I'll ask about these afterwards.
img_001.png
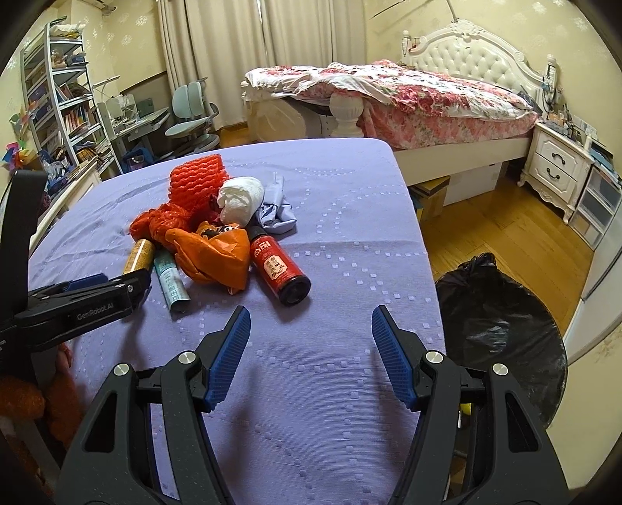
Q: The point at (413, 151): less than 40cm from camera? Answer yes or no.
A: No
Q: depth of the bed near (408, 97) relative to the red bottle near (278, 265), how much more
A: 43.9cm
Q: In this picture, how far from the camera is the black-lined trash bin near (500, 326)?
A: 27.9cm
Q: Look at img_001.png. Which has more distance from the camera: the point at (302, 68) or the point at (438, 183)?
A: The point at (302, 68)
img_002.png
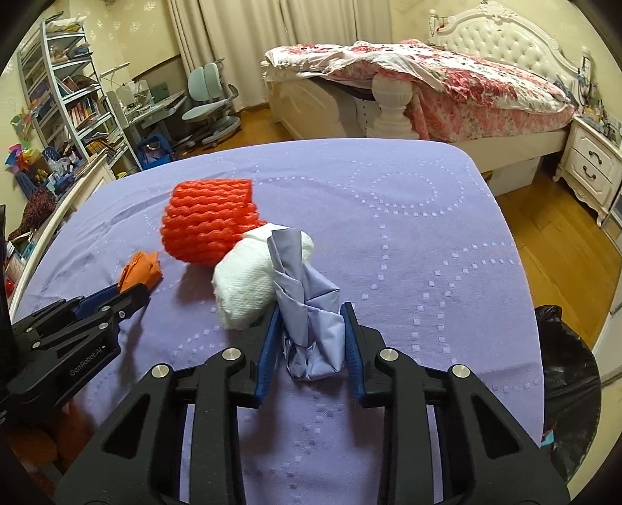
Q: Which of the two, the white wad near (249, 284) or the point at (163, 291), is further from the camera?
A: The point at (163, 291)
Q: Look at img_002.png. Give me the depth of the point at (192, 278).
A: 16.6cm
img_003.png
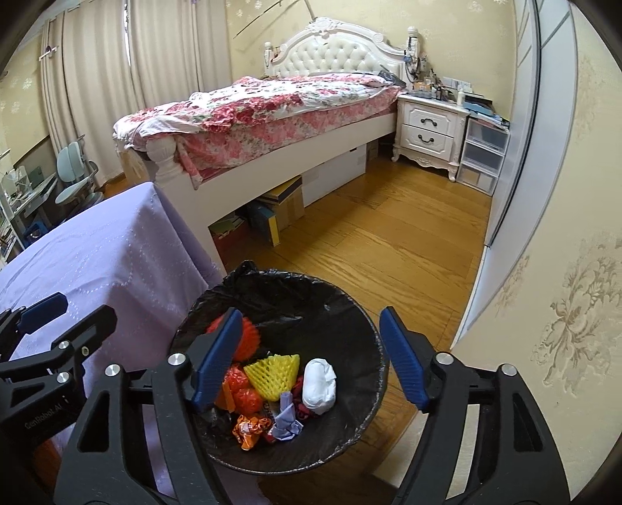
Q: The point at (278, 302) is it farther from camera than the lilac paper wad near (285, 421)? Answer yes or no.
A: Yes
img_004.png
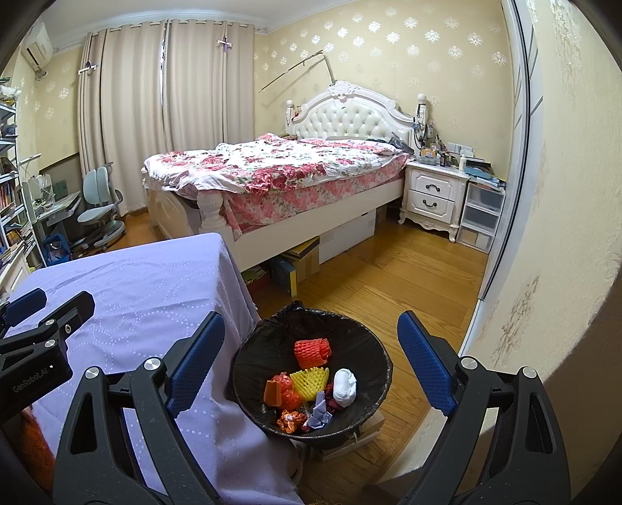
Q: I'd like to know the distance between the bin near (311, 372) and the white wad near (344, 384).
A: 6.9cm
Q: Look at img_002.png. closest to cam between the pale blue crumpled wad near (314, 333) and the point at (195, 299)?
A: The pale blue crumpled wad near (314, 333)
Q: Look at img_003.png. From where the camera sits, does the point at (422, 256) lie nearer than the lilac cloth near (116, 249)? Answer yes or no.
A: No
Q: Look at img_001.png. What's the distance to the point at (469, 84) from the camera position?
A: 110.3cm
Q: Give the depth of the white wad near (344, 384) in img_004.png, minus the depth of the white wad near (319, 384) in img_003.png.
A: 11.3cm
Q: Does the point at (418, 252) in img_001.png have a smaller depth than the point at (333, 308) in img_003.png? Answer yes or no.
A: Yes
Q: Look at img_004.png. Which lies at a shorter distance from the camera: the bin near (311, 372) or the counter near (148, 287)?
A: The counter
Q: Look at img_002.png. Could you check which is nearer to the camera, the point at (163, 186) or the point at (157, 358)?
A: The point at (157, 358)
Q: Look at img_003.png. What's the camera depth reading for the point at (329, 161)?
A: 123.5cm
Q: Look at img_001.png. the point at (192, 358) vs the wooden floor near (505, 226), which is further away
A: The wooden floor near (505, 226)
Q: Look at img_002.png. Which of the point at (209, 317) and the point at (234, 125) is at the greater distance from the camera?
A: The point at (234, 125)
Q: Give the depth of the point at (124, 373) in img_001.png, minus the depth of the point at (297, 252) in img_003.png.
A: -98.6cm
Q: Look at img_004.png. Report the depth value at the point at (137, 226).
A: 212.9cm
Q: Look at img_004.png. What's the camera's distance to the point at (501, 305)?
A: 35.8cm
